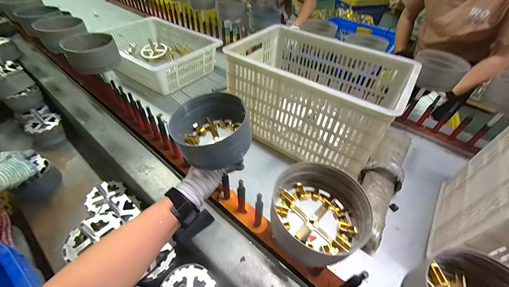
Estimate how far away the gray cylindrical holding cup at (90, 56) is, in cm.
67.2
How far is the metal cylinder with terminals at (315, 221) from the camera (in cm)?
34.2
